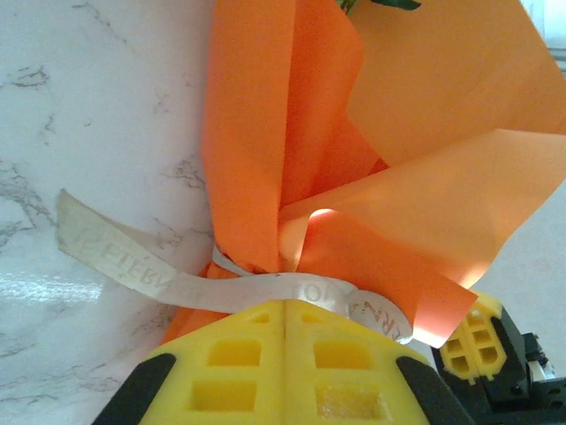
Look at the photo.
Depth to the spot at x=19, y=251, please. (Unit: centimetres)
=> I'd say 16.5 centimetres.
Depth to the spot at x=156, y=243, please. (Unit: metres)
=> Around 0.217 metres.
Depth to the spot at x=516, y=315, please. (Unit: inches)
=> I'd estimate 23.1 inches.
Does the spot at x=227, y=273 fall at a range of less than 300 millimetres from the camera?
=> Yes
